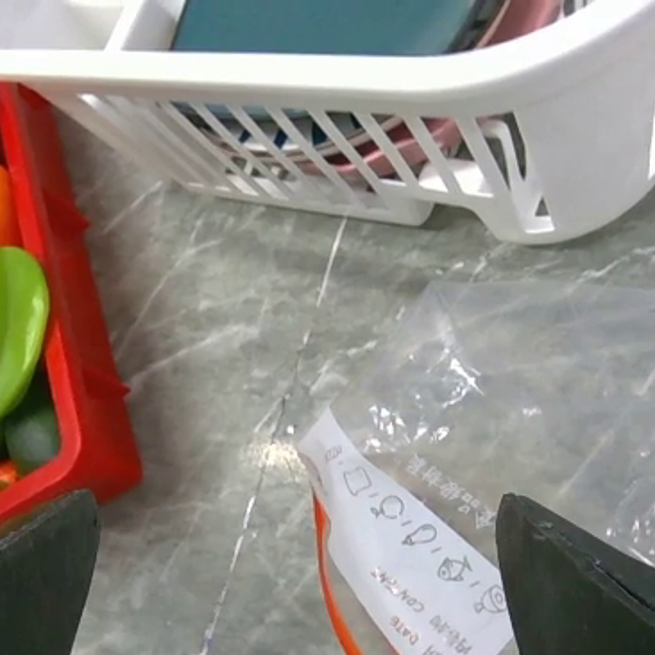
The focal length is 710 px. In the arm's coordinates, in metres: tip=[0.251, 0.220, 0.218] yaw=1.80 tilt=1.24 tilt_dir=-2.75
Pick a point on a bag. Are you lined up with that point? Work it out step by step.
Bag: pixel (627, 421)
Spot straight below the gripper: (465, 582)
Gap right in the image ≈ 0.063 m
Gap up in the image ≈ 0.078 m
Image right, in the arm's axes = (cos(yaw), sin(yaw)) = (cos(1.80), sin(1.80)) = (-0.227, 0.974)
Image up, in the arm's axes = (-sin(yaw), cos(yaw)) = (-0.974, -0.227)
Move = gap right · image right + gap up · image up = 0.063 · (-0.227, 0.974) + 0.078 · (-0.974, -0.227) = (-0.090, 0.044) m
Goal = tip + move = (0.251, 0.220) + (-0.090, 0.044) = (0.161, 0.264) m
Distance to move = √((-0.090)² + 0.044²) = 0.100 m
Lined up (within 0.02 m)? 0.100 ≥ 0.02, so no
